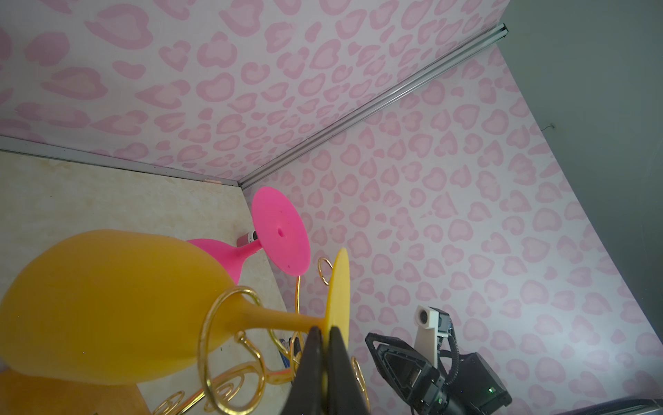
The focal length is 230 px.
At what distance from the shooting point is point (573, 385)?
2.130 feet

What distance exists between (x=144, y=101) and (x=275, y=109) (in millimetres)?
272

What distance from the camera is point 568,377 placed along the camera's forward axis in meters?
0.653

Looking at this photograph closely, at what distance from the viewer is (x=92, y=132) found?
40.4cm

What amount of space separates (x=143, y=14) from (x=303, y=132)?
0.497 metres

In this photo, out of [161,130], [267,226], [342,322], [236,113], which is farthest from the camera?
[236,113]

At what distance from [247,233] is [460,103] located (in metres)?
0.783

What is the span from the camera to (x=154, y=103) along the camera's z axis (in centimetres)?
40.9

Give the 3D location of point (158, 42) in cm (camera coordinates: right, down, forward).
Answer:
(-23.0, -21.7, 32.5)

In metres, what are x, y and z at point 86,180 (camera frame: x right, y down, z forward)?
(-0.404, -0.043, 0.395)

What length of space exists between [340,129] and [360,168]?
14.1 cm

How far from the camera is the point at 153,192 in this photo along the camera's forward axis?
1.663 ft

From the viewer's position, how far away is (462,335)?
0.726m

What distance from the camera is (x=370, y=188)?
798 millimetres

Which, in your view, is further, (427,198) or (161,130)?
(427,198)

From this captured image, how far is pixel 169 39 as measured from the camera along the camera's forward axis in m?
0.328

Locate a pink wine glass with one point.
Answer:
[279,230]

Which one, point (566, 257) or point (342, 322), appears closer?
point (342, 322)
